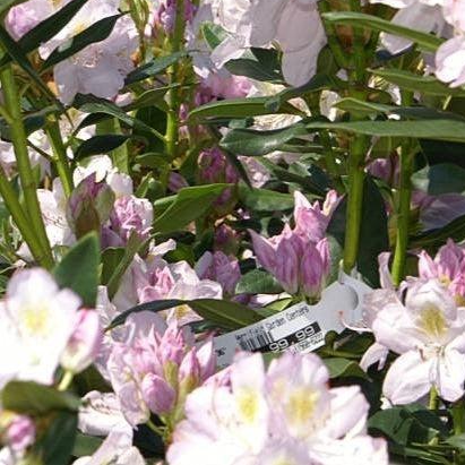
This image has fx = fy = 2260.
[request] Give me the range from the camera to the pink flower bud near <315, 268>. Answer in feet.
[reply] 4.9 ft
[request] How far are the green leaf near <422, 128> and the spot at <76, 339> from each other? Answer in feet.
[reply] 0.9 ft
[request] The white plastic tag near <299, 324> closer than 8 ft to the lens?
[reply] yes
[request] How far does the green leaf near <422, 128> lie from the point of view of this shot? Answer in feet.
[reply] 4.3 ft
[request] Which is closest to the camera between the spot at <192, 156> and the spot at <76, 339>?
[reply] the spot at <76, 339>
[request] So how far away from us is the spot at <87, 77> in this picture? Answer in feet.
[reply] 5.3 ft
